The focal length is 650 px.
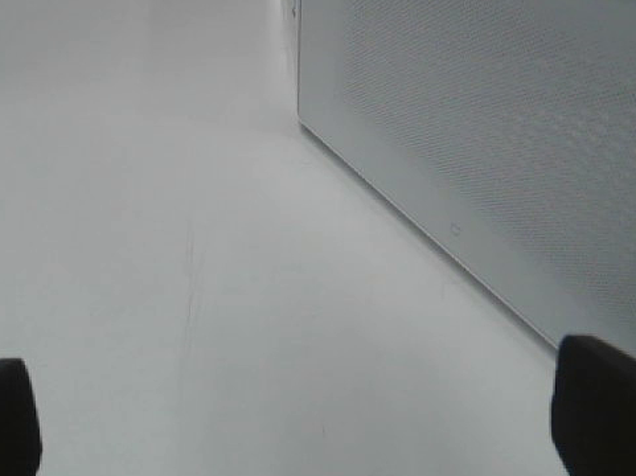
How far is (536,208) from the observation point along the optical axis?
37.9cm

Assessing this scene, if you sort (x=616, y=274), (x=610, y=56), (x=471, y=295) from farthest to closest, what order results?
(x=471, y=295), (x=616, y=274), (x=610, y=56)

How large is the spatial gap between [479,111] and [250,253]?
18.8 centimetres

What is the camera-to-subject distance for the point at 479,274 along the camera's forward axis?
1.490 feet

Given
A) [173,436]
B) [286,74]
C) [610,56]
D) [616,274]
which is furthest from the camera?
[286,74]

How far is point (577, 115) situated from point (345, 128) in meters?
0.20

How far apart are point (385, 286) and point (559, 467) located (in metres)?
0.15

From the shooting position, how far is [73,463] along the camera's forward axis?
1.215 ft

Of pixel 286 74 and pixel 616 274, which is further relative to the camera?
pixel 286 74

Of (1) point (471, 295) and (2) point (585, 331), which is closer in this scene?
(2) point (585, 331)

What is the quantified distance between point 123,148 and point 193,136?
0.06 meters

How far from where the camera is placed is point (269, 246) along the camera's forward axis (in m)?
0.48

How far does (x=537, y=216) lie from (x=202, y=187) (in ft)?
0.84

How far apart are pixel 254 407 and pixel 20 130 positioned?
1.080 feet

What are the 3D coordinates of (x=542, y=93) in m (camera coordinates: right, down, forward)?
(0.116, -0.075, 0.341)

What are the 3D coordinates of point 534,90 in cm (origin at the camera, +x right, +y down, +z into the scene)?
(11.3, -7.7, 34.4)

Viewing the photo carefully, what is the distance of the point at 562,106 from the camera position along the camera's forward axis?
0.34m

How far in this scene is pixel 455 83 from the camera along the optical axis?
0.39 meters

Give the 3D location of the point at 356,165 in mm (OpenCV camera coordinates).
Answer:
(30, -57, 517)

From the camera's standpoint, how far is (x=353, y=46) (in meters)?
0.45

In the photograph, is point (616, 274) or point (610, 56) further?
point (616, 274)

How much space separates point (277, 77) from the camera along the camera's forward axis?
1.991ft

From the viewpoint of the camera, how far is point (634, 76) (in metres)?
0.30
